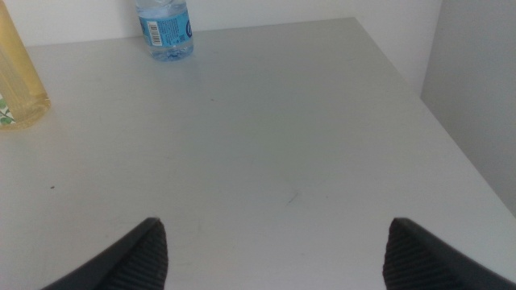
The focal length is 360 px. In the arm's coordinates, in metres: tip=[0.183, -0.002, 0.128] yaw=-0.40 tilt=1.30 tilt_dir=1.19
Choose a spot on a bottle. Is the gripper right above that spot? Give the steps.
Bottle: at (162, 13)
Spot straight below the gripper: below the picture
Gap right in the picture ≈ -0.138 m
Gap up in the picture ≈ 0.415 m
Picture right, in the arm's axes = (cos(yaw), sin(yaw)) = (cos(-0.40), sin(-0.40)) = (0.921, -0.389)
Picture up, in the arm's axes = (-sin(yaw), cos(yaw)) = (0.389, 0.921)
Move = gap right × picture right + gap up × picture up = -0.138 × (0.921, -0.389) + 0.415 × (0.389, 0.921) = (0.034, 0.436) m
Target = tip + move = (0.183, -0.002) + (0.034, 0.436) = (0.217, 0.434) m
Length of the move = √(0.034² + 0.436²) = 0.437 m
Lined up (within 0.02 m)? 0.437 ≥ 0.02, so no
